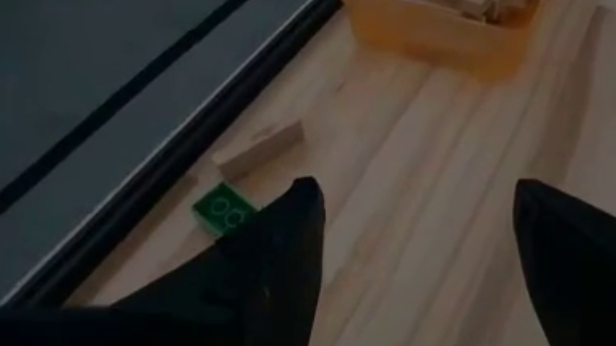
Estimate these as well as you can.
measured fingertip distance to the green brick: 0.295 m
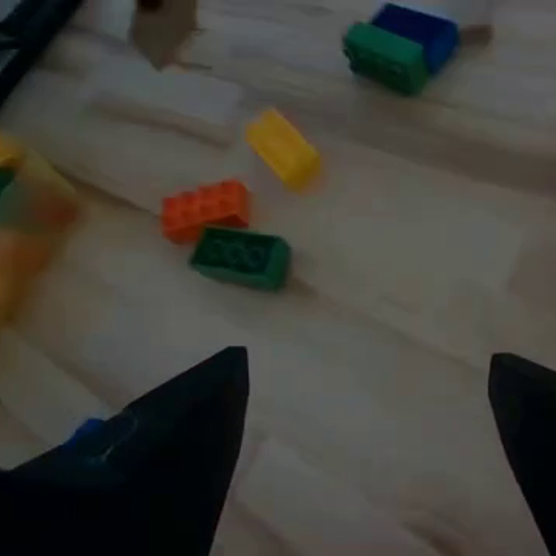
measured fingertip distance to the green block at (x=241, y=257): 0.237 m
